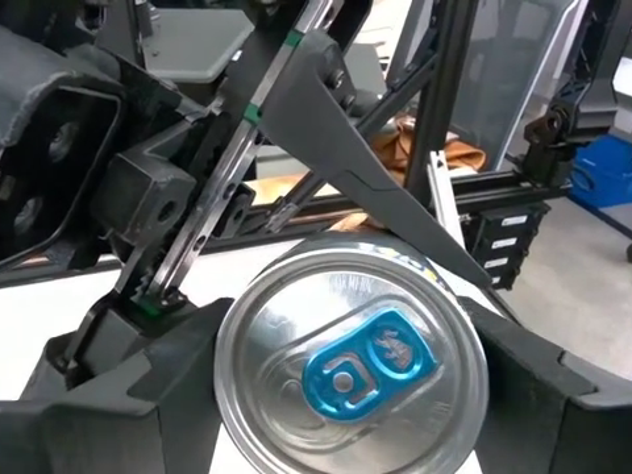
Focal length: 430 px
From where the camera is, is the spot at pixel [547, 228] the more distant one compared to the spot at pixel [386, 211]? Answer: Yes
Does the spot at pixel [557, 216] fall at a range of less than 100 inches from the camera? Answer: Yes
depth from camera for the spot at pixel [497, 271]
Roughly is fine. Answer in a sentence. Answer: Along the camera's viewing axis, the spot at pixel [497, 271] is 29 inches out.
does the spot at pixel [3, 75] sit further than 4 inches away from the lens Answer: No
Report the depth value at the spot at pixel [602, 100]. Roughly is fine. Answer in a sentence. Answer: In camera coordinates, the spot at pixel [602, 100] has a depth of 23 inches.
How far away does the spot at pixel [267, 314] sit from the point where this was shot? Roughly is fine. Answer in a sentence. Answer: Along the camera's viewing axis, the spot at pixel [267, 314] is 3 inches out.
How far is the spot at pixel [557, 216] located from the spot at pixel [3, 75]? Roughly is fine. Answer in a sentence. Answer: The real-world distance between the spot at pixel [557, 216] and the spot at pixel [3, 75] is approximately 94 inches.
